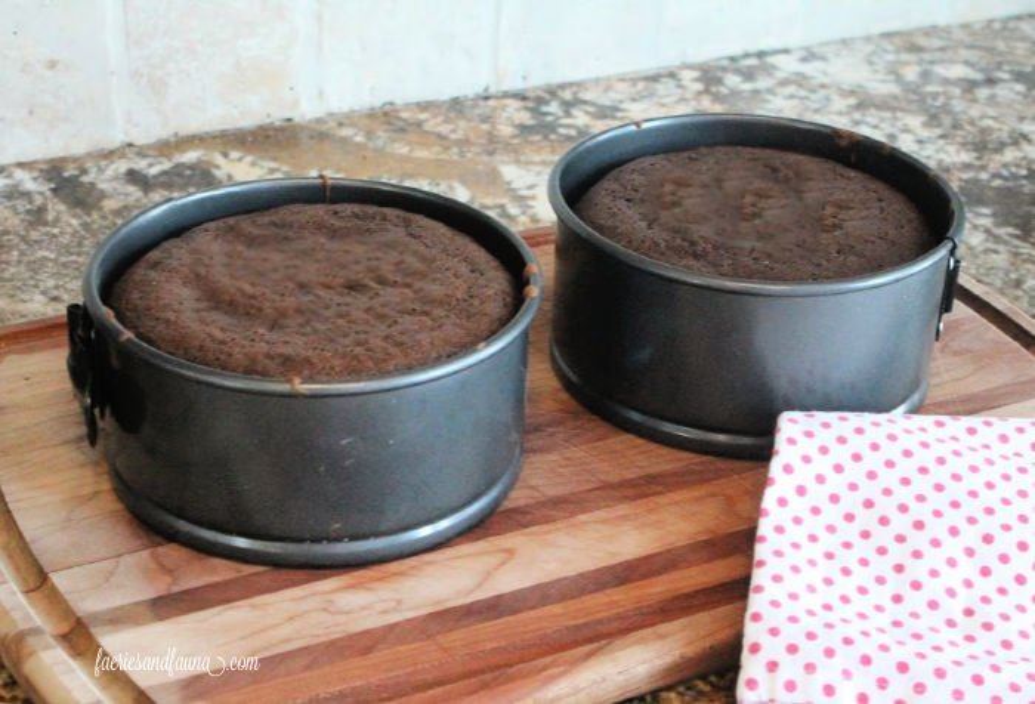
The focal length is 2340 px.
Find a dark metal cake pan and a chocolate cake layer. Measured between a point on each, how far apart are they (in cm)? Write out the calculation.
Dark metal cake pan: at (303, 432), depth: about 83.4 cm
Chocolate cake layer: at (317, 293), depth: about 89.6 cm
Offset across the image: about 5.1 cm
Depth offset = 89.6 - 83.4 = 6.2 cm
Straight-line distance = sqrt(offset across the image^2 + depth offset^2) = sqrt(5.1^2 + 6.2^2) = 8.0 cm
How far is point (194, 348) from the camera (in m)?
0.855
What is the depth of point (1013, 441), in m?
0.930
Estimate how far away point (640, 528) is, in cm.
90.4
